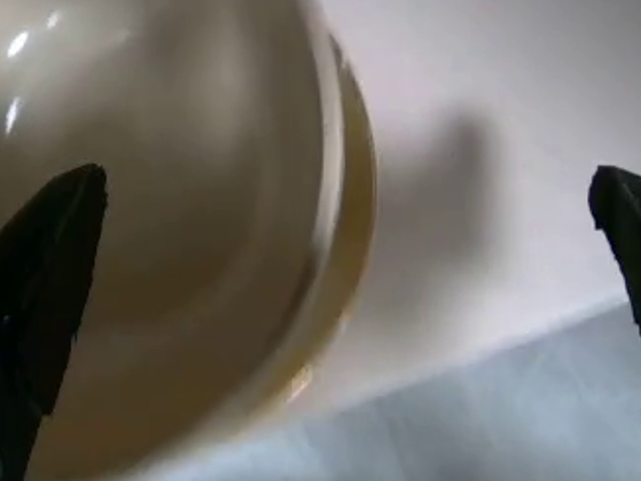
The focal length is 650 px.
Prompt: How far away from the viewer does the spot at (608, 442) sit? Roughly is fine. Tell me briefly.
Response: It's about 54 cm away.

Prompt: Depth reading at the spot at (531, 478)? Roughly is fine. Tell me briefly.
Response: Approximately 55 cm.

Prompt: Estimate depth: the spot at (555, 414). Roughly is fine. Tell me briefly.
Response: It's roughly 55 cm from the lens.

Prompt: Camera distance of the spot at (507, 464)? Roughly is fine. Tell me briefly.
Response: The depth is 56 cm.

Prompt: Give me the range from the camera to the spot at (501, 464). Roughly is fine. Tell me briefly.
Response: That's 56 cm.

